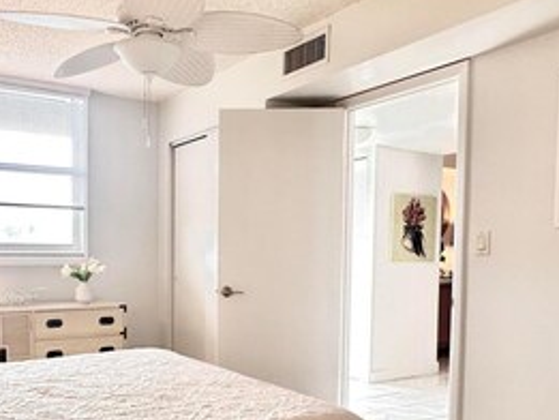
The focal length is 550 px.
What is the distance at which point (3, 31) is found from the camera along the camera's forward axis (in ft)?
10.2

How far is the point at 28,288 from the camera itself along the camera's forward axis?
12.7 feet

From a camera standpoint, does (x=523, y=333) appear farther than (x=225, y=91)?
No

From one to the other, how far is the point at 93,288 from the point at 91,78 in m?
1.60

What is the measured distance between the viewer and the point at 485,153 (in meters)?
2.97

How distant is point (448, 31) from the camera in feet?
8.85

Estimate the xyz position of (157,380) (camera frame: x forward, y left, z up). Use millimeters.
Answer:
(2038, 483, -670)

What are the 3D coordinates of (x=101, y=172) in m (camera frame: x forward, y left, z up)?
(4.33, 1.45, 0.29)

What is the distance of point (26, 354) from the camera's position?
3347 millimetres

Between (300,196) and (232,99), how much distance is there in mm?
916

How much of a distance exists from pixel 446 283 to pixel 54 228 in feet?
13.7

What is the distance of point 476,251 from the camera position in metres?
2.95

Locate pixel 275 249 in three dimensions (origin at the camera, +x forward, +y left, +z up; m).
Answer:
(3.55, 0.06, -0.27)

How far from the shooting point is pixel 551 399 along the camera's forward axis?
262 centimetres

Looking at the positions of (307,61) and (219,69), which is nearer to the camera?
(307,61)

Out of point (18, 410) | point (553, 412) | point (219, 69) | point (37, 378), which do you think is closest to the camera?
point (18, 410)

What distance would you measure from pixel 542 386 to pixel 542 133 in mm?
1137

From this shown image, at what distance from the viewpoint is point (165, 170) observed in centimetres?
464

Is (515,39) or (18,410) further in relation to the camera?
(515,39)

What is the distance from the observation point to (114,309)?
381cm

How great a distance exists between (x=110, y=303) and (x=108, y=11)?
204 cm

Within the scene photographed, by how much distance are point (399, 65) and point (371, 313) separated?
2762mm

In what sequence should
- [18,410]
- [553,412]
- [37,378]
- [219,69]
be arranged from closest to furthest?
1. [18,410]
2. [37,378]
3. [553,412]
4. [219,69]
